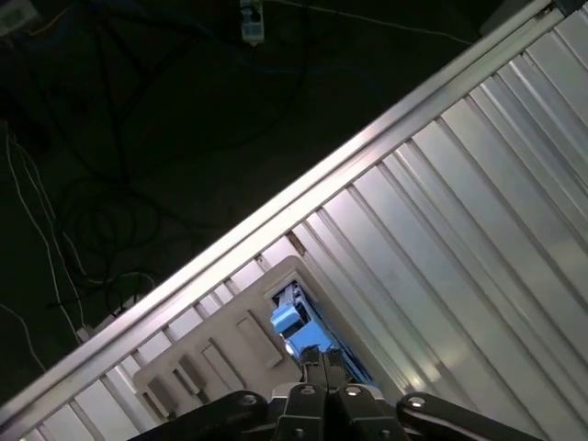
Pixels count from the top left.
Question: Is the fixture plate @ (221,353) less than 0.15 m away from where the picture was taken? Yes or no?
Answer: No

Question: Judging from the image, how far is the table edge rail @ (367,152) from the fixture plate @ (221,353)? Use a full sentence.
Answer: Taking depth into account, the table edge rail @ (367,152) and the fixture plate @ (221,353) are 0.253 m apart.

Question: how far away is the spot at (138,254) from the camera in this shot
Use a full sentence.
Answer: Measured from the camera, the spot at (138,254) is 1.202 m away.

